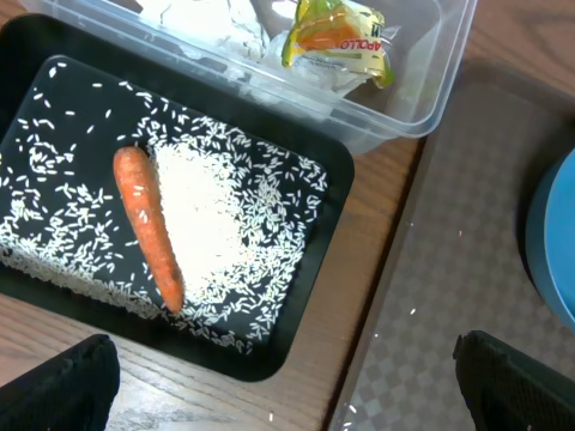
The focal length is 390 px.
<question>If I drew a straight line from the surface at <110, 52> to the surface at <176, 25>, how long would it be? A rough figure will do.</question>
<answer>The distance is about 0.05 metres.</answer>
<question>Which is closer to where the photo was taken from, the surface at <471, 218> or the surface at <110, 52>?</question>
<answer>The surface at <110, 52> is the nearer one.</answer>
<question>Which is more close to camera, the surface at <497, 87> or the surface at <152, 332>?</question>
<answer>The surface at <152, 332> is closest.</answer>
